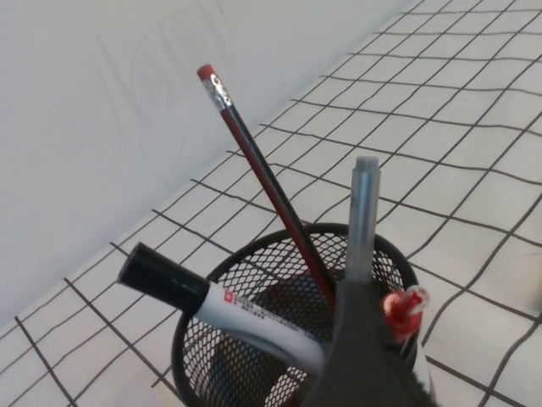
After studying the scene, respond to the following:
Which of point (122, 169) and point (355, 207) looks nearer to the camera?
point (355, 207)

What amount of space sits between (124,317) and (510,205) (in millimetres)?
297

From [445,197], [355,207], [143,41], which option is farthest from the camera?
[143,41]

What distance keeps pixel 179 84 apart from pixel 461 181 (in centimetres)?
27.5

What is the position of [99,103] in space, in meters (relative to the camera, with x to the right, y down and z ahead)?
(-0.152, -0.093, 0.457)

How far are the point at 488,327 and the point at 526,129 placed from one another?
183 mm

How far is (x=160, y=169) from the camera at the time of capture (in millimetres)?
516

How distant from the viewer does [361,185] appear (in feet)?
0.570

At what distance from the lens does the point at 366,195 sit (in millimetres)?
174

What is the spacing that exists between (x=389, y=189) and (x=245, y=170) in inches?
6.64

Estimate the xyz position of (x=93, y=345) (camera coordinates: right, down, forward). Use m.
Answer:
(-0.138, 0.106, 0.400)

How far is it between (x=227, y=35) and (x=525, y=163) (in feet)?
0.978

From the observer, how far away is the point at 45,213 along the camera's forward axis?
1.508 feet

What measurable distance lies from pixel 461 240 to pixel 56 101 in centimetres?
33.8

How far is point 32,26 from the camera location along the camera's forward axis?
1.347ft

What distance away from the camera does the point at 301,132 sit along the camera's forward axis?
0.527 m

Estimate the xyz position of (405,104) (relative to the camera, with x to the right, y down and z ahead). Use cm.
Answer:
(12.6, -9.8, 49.0)

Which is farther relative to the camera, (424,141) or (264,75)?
(264,75)

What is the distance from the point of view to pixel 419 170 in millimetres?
405

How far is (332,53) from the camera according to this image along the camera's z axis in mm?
600

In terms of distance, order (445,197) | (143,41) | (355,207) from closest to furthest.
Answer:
1. (355,207)
2. (445,197)
3. (143,41)

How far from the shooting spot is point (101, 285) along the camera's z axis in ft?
1.514

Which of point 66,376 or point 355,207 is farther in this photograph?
point 66,376
